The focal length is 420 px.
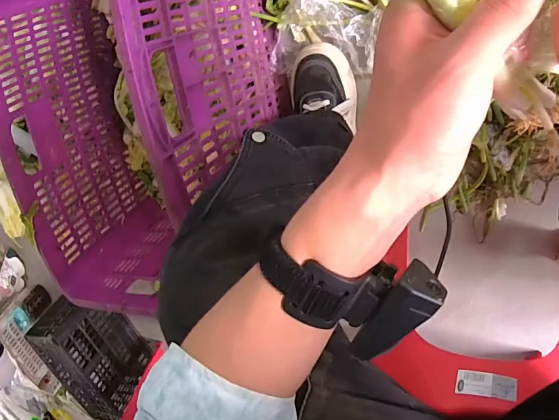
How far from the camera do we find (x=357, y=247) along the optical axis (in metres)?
0.213

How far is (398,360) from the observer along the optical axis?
1.540 ft

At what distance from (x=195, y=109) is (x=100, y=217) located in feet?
1.489

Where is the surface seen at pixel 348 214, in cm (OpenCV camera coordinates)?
(3.4, 0.2, 20.3)

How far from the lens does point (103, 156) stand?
0.882 m

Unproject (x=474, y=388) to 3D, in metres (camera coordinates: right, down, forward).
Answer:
(0.215, 0.206, 0.409)

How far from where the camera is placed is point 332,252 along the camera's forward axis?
0.700ft

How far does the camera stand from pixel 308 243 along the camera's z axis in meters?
0.217

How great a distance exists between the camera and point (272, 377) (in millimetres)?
240

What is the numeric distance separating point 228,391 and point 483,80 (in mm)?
222

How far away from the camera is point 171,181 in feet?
1.661

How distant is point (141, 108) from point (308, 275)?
0.326 metres

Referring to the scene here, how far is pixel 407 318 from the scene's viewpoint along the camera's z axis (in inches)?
9.00

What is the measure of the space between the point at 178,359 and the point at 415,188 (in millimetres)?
185

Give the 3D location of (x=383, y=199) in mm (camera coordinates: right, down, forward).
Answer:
(50, -5, 196)

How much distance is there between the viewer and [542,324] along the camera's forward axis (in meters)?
0.788
